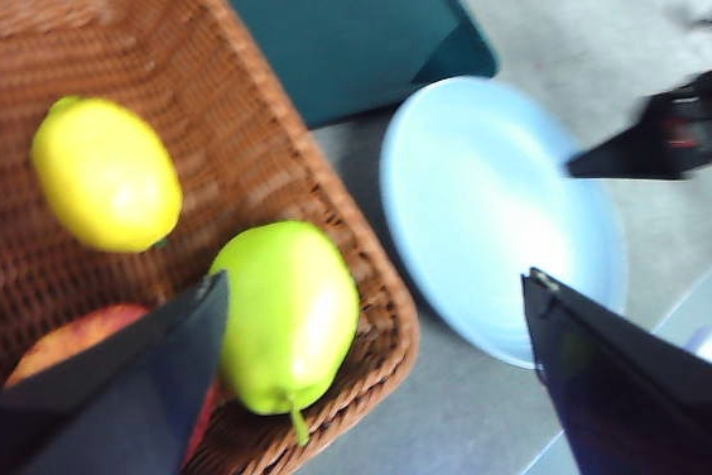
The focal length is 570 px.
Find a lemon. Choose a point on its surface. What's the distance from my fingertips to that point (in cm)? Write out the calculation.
Where the fingertips would meet: pixel (377, 288), depth ≈ 13.3 cm
Lemon: pixel (107, 178), depth ≈ 24.6 cm
Ahead = object depth − fingertip depth = 24.6 − 13.3 = 11.3 cm
Right of the fingertips ≈ -11.5 cm
Down from the fingertips ≈ -2.4 cm
Straight-line distance = √(ahead² + right² + down²) = √(11.3² + (-11.5)² + (-2.4)²) = 16.3 cm
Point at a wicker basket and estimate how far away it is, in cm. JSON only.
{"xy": [345, 235], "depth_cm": 29.8}
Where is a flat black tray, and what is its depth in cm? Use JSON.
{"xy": [332, 13], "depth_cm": 45.3}
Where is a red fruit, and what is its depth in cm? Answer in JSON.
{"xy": [72, 337], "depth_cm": 21.0}
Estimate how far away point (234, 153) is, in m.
0.325
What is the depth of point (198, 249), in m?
0.309
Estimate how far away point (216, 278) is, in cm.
10.6
